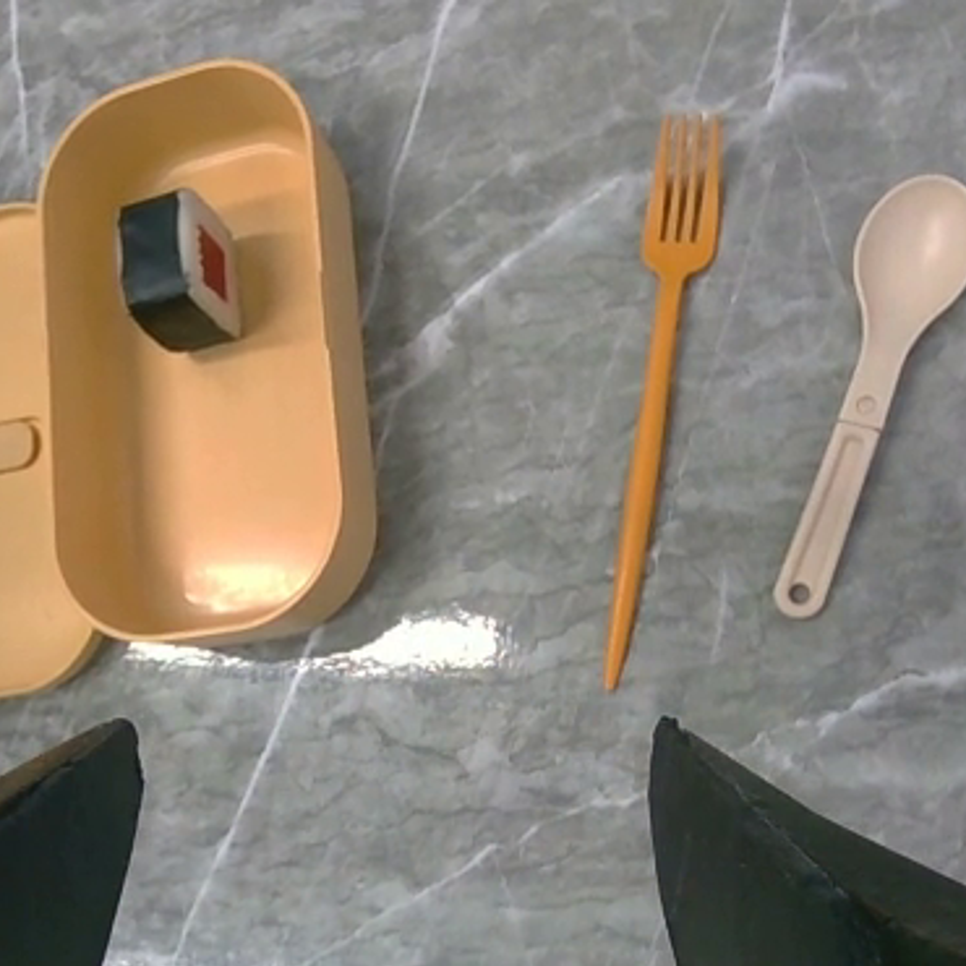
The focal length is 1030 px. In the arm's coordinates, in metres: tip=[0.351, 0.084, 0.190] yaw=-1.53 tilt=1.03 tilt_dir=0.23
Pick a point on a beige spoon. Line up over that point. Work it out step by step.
Beige spoon: at (922, 233)
Spot straight below the gripper: (586, 751)
Offset right in the picture ≈ 0.103 m
Offset up in the picture ≈ 0.150 m
Picture right, in the arm's axes = (cos(yaw), sin(yaw)) = (cos(-1.53), sin(-1.53)) = (0.041, -0.999)
Picture up, in the arm's axes = (-sin(yaw), cos(yaw)) = (0.999, 0.041)
Move = offset right * picture right + offset up * picture up = 0.103 * (0.041, -0.999) + 0.150 * (0.999, 0.041) = (0.154, -0.097) m
Target = tip + move = (0.351, 0.084) + (0.154, -0.097) = (0.505, -0.013) m
Length of the move = sqrt(0.154^2 + (-0.097)^2) = 0.182 m
Lined up already (within 0.02 m)? 0.182 >= 0.02, so no
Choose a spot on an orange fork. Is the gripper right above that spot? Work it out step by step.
Orange fork: at (680, 228)
Spot straight below the gripper: (586, 751)
Offset right in the picture ≈ 0.034 m
Offset up in the picture ≈ 0.166 m
Picture right, in the arm's axes = (cos(yaw), sin(yaw)) = (cos(-1.53), sin(-1.53)) = (0.041, -0.999)
Picture up, in the arm's axes = (-sin(yaw), cos(yaw)) = (0.999, 0.041)
Move = offset right * picture right + offset up * picture up = 0.034 * (0.041, -0.999) + 0.166 * (0.999, 0.041) = (0.167, -0.027) m
Target = tip + move = (0.351, 0.084) + (0.167, -0.027) = (0.518, 0.057) m
Length of the move = sqrt(0.167^2 + (-0.027)^2) = 0.169 m
Lined up (within 0.02 m)? 0.169 >= 0.02, so no
